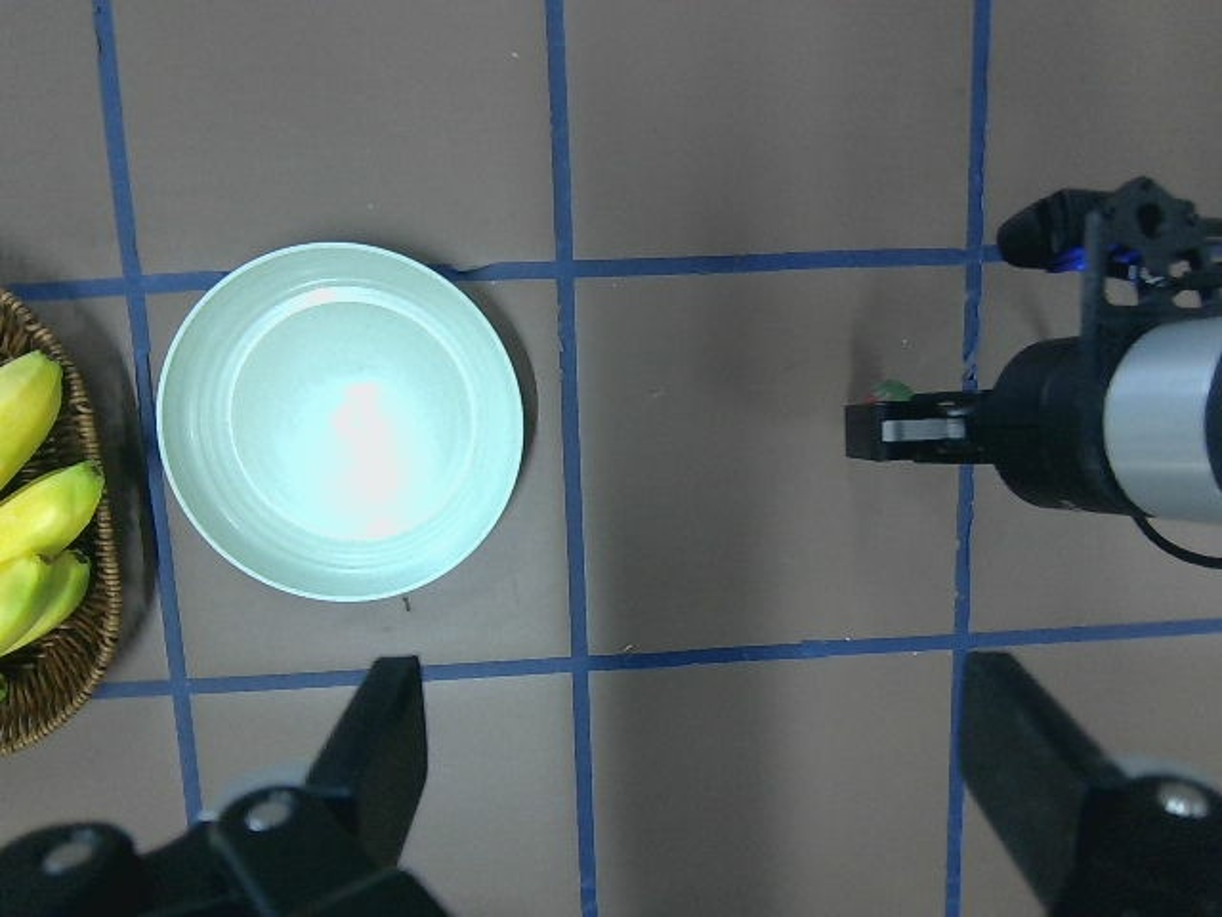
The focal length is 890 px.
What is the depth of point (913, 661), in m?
0.56
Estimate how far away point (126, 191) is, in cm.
48.4
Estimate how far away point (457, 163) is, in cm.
49.3
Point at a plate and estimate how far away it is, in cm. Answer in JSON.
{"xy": [340, 400], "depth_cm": 50.2}
